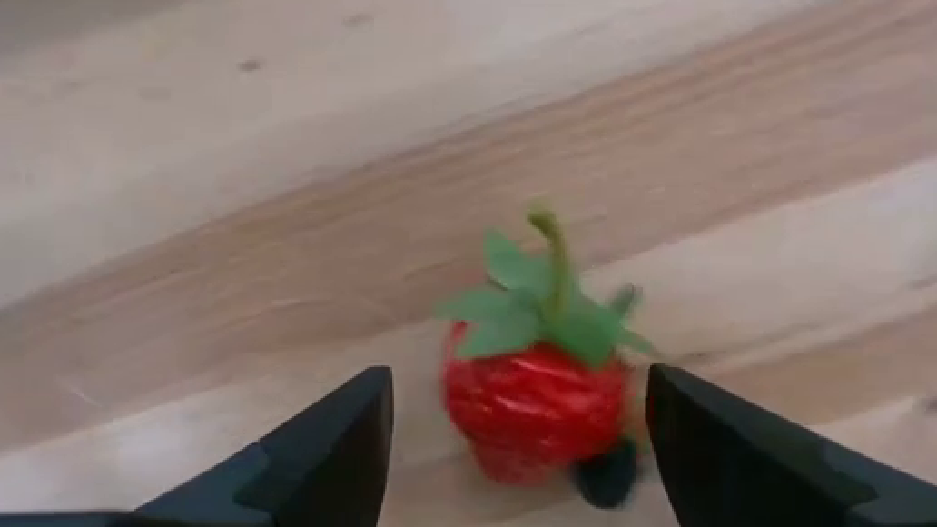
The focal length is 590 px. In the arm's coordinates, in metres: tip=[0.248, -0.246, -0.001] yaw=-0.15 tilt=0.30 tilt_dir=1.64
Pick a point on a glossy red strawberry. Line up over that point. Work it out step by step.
Glossy red strawberry: pixel (538, 391)
Going straight down, the gripper lands at: (529, 391)
Error right in the picture ≈ 0.001 m
Error up in the picture ≈ 0.004 m
Picture right, in the arm's axes = (cos(yaw), sin(yaw)) = (cos(-0.15), sin(-0.15)) = (0.989, -0.149)
Picture up, in the arm's axes = (-sin(yaw), cos(yaw)) = (0.149, 0.989)
Move = error right × picture right + error up × picture up = 0.001 × (0.989, -0.149) + 0.004 × (0.149, 0.989) = (0.002, 0.004) m
Target = tip + move = (0.248, -0.246) + (0.002, 0.004) = (0.250, -0.242) m
Length of the move = √(0.002² + 0.004²) = 0.004 m
Already lined up (within 0.02 m)? 0.004 < 0.02, so yes
